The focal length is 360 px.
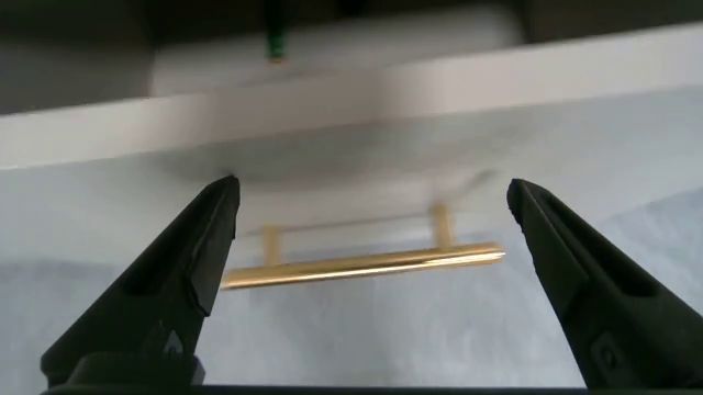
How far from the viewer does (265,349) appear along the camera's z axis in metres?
0.651

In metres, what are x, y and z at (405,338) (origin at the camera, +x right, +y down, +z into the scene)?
(0.097, 0.249, 0.635)

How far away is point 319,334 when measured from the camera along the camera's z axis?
64.9 centimetres

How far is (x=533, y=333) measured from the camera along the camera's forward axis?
623 millimetres

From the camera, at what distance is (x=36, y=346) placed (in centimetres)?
69.5

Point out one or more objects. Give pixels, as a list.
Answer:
- handle (363,267)

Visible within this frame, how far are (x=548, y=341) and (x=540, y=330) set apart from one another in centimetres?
2.2

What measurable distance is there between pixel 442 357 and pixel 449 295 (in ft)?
0.346

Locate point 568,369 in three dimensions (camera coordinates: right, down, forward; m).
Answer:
(0.367, 0.290, 0.605)

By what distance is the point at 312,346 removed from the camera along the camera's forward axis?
0.644m

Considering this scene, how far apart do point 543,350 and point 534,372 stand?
40 mm

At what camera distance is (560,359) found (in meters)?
0.613

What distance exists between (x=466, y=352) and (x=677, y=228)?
445mm

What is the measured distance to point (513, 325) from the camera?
2.058 ft

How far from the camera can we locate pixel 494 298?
0.639 meters
